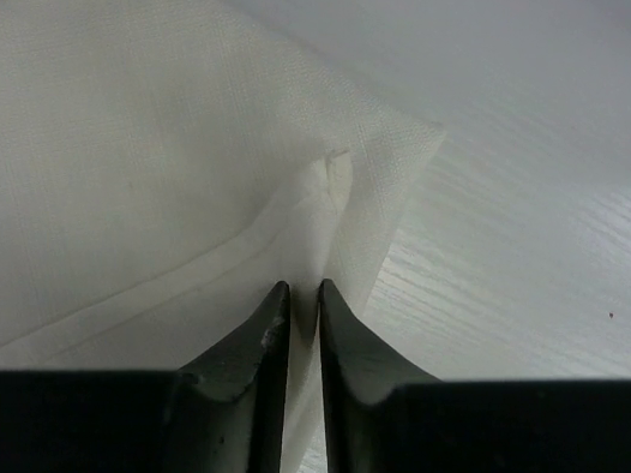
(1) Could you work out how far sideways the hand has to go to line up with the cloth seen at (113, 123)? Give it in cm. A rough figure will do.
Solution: Roughly 6 centimeters left.
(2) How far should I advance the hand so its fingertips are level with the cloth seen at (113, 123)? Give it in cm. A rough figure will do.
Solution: 5 centimeters or so.
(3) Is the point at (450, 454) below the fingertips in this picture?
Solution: Yes.
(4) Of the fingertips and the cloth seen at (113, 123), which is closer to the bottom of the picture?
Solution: The fingertips are nearer the bottom of the picture than the cloth seen at (113, 123).
